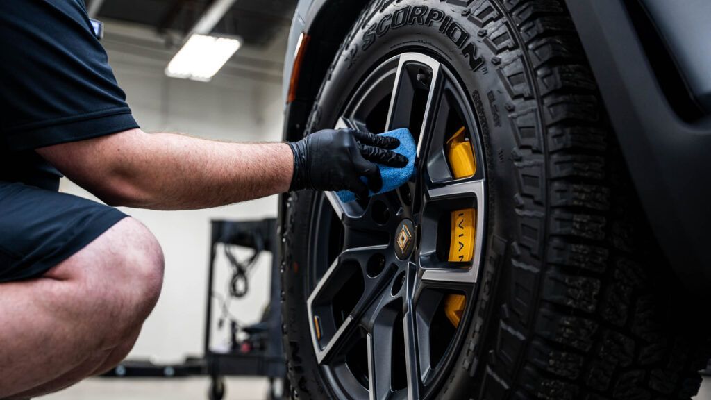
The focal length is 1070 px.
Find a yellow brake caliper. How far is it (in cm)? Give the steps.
Position in the image: (460, 219)
Endpoints: (457, 326), (463, 126)
Span in the image = √((463 − 457)² + (326 − 126)²) = 200 px
Real span ≈ 27.2 cm
Distance from the camera = focal length × real span ÷ span in the image = 1070 × 27.2 ÷ 200 = 145.5 cm
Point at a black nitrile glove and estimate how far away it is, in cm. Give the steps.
Position in the image: (343, 160)
Endpoints: (294, 164), (404, 155)
Span in the image = √((404 − 294)² + (164 − 155)²) = 110 px
Real span ≈ 16.4 cm
Distance from the camera = focal length × real span ÷ span in the image = 1070 × 16.4 ÷ 110 = 159.5 cm
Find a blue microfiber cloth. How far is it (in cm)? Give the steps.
Position in the image: (391, 171)
Endpoints: (347, 202), (414, 142)
Span in the image = √((414 − 347)² + (202 − 142)²) = 90 px
Real span ≈ 13.0 cm
Distance from the camera = focal length × real span ÷ span in the image = 1070 × 13.0 ÷ 90 = 154.6 cm
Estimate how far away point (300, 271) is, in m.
1.81
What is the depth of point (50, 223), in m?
1.42
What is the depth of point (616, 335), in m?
1.24
